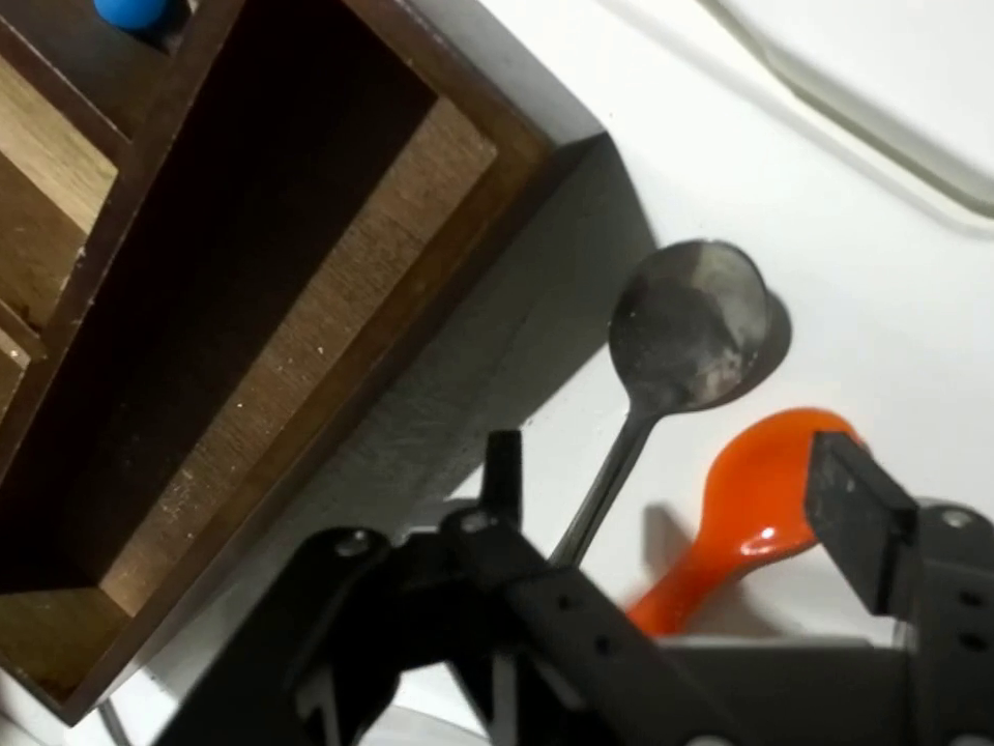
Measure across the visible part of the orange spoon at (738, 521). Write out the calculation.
Physical size ≈ 2.9 cm
Edge pixels: (702, 500), (797, 555)
Size in the image = √((797 - 702)² + (555 - 500)²) = 110 px
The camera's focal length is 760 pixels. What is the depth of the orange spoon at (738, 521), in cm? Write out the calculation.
Depth = focal length × physical size / size in the image = 760 × 2.9 / 110 = 20.0 cm
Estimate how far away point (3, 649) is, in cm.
28.5
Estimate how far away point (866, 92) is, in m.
0.17
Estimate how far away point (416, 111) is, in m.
0.20
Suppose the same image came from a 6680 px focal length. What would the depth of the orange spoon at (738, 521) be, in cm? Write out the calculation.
Depth = focal length × physical size / size in the image = 6680 × 2.9 / 110 = 176.1 cm
